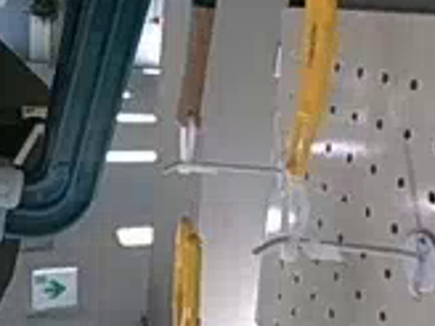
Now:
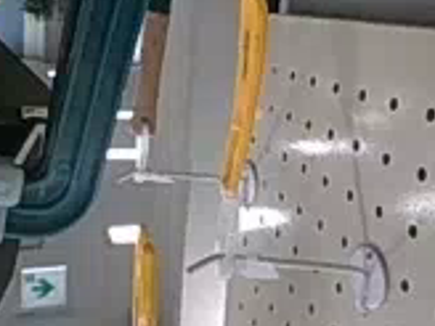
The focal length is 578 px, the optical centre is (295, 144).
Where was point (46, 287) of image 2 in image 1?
[57, 288]
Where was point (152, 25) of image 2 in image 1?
[199, 19]
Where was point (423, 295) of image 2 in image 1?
out of view
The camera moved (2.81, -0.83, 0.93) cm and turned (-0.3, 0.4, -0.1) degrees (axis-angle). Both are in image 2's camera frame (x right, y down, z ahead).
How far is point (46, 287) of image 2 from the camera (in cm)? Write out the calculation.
In image 1: (57, 288)
Lens distortion: small
With the camera's turn undone = (57, 288) rotated by (0.3, -0.4, 0.1) degrees = (52, 285)
Shift in x = 52 - 46 = 6 px, too small to triangulate
Depth by eye ≈ 275.0 cm
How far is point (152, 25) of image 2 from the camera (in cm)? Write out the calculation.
In image 1: (199, 19)
Lens distortion: small
With the camera's turn undone = (199, 19) rotated by (0.3, -0.4, 0.1) degrees = (195, 16)
Shift in x = 195 - 152 = 43 px
Pixels from centre = 195 - 295 = -100 px
Depth = (focal length * move right - pixels from centre * move ahead) / shift = (578 * 2.81 - (-100) * 0.93) / 43 = (1624.18 - (-93)) / 43 = 1717.18 / 43 = 39.9 cm
